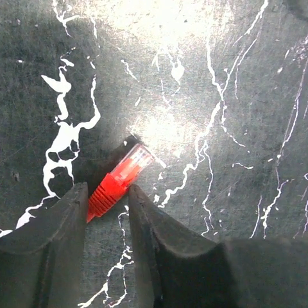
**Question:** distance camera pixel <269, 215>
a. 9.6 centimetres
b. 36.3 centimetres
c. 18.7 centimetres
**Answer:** c. 18.7 centimetres

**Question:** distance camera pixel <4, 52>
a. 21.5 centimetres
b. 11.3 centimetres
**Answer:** b. 11.3 centimetres

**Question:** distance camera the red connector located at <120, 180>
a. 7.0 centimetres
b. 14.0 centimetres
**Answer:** b. 14.0 centimetres

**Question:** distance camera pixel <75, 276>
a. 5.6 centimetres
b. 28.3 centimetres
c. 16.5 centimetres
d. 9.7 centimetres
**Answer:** d. 9.7 centimetres

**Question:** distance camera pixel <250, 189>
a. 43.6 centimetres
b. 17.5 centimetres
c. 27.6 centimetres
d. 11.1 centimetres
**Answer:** b. 17.5 centimetres

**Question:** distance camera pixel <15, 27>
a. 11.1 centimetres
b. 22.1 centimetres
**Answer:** a. 11.1 centimetres

